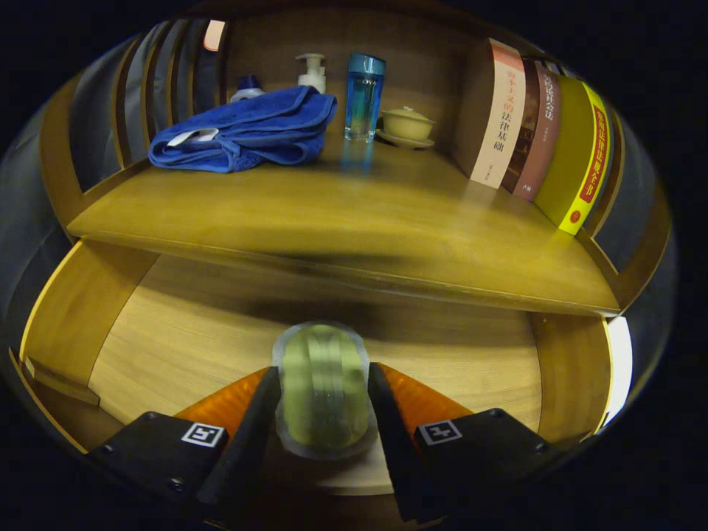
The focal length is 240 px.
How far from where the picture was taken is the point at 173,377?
15.0 centimetres

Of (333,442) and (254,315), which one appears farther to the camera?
(254,315)

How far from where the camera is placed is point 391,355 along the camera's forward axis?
0.201m

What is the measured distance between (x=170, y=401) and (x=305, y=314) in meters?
0.166

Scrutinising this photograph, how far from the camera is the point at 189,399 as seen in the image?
0.140m

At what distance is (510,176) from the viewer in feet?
0.827

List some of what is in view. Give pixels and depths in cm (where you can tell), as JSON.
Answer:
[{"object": "countertop", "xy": [316, 214], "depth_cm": 14.4}, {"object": "clear tape roll", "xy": [321, 391]}, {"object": "open drawer", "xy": [198, 332], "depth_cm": 19.0}, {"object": "blue towel", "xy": [249, 129], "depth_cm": 16.7}]

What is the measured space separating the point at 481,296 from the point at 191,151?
0.274 m

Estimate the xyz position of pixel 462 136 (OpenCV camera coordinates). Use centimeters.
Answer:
(17.4, -22.4, 29.1)

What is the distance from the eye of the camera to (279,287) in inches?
9.67

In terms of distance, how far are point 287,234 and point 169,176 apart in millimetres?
181

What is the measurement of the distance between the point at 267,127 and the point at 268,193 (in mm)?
82

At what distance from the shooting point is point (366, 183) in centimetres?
19.1

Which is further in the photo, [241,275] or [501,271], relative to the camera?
[241,275]

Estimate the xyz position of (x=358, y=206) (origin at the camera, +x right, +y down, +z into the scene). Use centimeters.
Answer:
(0.3, -4.5, 15.8)

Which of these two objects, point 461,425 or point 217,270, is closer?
point 461,425

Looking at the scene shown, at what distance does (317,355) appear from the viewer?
5.53 inches

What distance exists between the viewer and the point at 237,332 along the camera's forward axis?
7.84 inches
